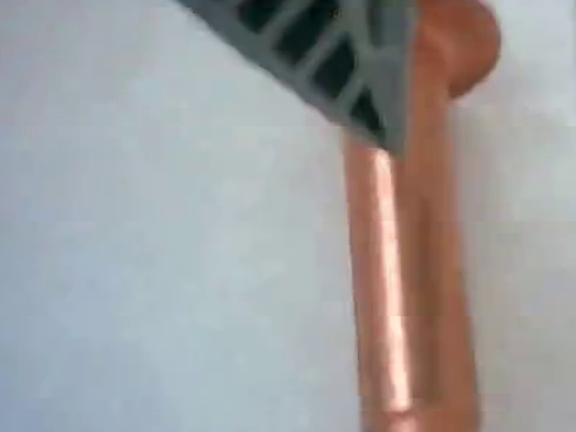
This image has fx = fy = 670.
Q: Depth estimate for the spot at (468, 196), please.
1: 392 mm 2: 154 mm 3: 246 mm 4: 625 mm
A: 2: 154 mm
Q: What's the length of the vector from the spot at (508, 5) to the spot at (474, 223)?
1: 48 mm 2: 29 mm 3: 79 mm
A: 1: 48 mm
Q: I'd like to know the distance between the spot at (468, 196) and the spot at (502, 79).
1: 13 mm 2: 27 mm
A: 2: 27 mm
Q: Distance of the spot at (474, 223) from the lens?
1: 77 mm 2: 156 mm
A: 2: 156 mm
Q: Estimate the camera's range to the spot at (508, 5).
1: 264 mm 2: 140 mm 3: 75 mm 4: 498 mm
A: 2: 140 mm
